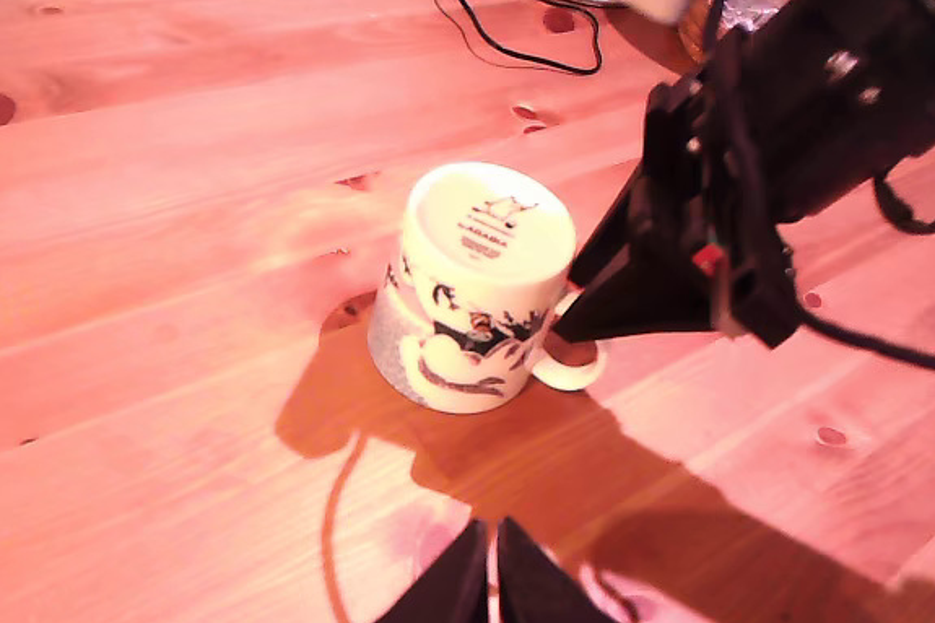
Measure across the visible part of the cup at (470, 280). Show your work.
Physical size ~ 10.9 cm
Endpoints: (444, 166), (499, 406)
Size in pixels = sqrt((499 - 444)**2 + (406 - 166)**2) = 246 px
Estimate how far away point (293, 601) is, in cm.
27.1
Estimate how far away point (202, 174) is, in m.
0.39
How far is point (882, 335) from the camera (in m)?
0.45
